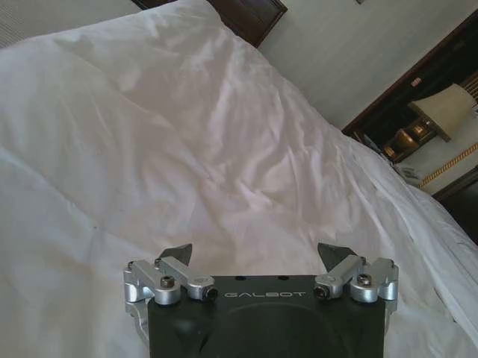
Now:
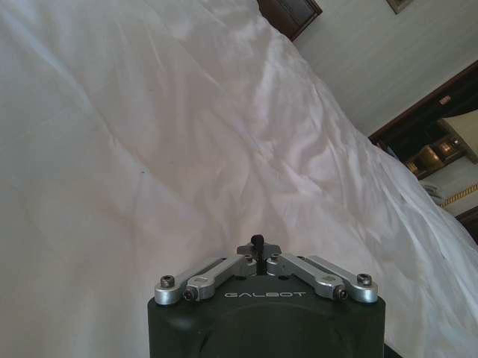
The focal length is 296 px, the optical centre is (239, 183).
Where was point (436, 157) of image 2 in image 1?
[410, 140]
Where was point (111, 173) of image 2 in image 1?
[68, 233]
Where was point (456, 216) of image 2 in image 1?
[433, 194]
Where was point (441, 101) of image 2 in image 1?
[412, 84]
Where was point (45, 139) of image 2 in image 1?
[11, 220]
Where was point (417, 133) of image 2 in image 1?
[393, 116]
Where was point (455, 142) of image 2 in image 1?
[427, 123]
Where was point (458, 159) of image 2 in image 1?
[431, 139]
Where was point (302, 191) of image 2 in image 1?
[253, 206]
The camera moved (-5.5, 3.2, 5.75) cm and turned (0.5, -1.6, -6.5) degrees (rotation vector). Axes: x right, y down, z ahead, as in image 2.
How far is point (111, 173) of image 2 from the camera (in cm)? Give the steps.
Same point in image 1: (68, 233)
Lens distortion: small
Corrected for the turn = (68, 233) rotated by (-0.5, 1.6, 6.5) degrees = (74, 216)
Shift in y = 216 - 173 = 43 px
Pixels from centre = 216 - 183 = 33 px
Depth = (focal length * move down - pixels from centre * move ahead) / shift = (296 * 3.2 - 33 * 5.75) / 43 = (947.2 - 189.75) / 43 = 757.45 / 43 = 17.6 cm
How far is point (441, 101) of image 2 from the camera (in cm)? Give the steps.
Same point in image 1: (412, 84)
Lens distortion: small
Corrected for the turn = (412, 84) rotated by (-0.5, 1.6, 6.5) degrees = (433, 106)
Shift in x = 433 - 441 = -8 px, too small to triangulate
Depth ≈ 317.8 cm
